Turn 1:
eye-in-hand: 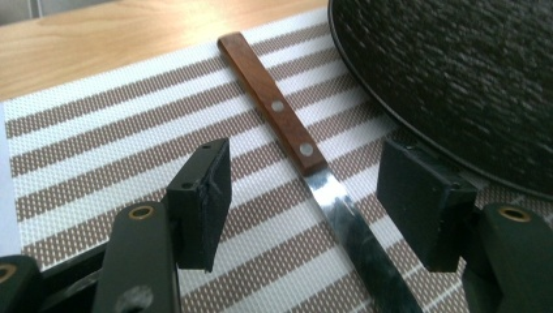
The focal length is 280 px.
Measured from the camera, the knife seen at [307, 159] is 125 millimeters away.
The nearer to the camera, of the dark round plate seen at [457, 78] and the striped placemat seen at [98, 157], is the striped placemat.
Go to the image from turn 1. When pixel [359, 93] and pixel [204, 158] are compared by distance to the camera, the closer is pixel [204, 158].
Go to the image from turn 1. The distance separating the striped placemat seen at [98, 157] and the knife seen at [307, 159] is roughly 96 millimeters.
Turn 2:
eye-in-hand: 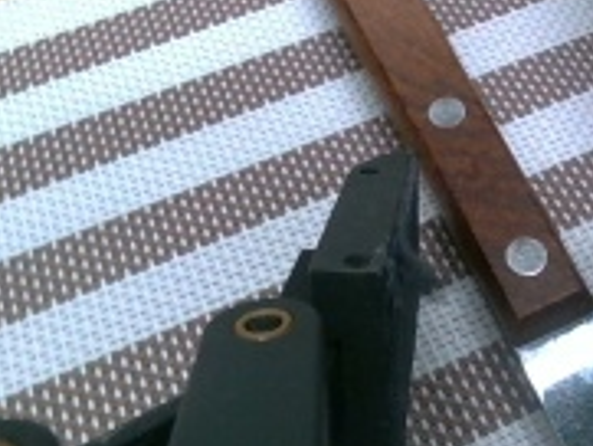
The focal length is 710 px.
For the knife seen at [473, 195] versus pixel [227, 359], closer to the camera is pixel [227, 359].
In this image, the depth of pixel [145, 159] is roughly 130 millimeters.
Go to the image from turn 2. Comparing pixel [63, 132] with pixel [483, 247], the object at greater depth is pixel [63, 132].
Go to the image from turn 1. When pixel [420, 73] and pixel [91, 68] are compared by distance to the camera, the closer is pixel [420, 73].
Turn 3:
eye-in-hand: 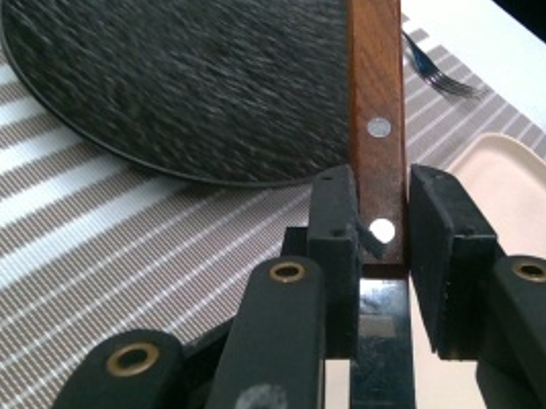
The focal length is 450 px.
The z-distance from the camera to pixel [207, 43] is 265 millimeters.
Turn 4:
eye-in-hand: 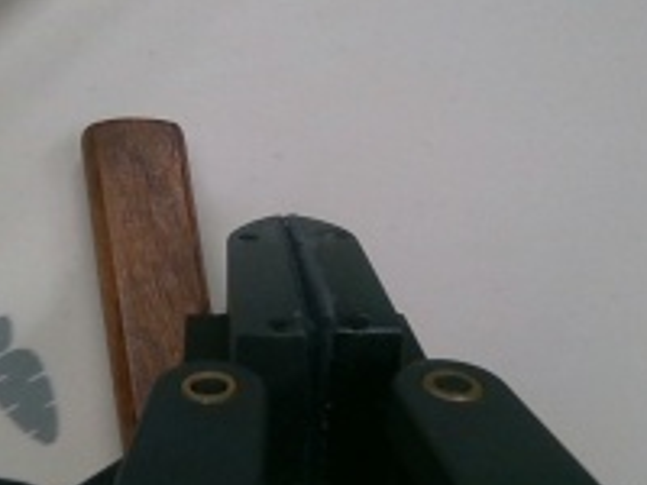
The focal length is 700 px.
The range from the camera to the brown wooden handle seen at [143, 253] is 104 millimeters.
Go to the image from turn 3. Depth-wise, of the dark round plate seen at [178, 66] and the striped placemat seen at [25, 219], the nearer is the striped placemat.
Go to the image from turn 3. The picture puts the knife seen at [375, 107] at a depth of 108 millimeters.
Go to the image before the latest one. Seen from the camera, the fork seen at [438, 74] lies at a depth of 331 millimeters.
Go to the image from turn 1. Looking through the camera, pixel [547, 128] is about 141 millimeters away.
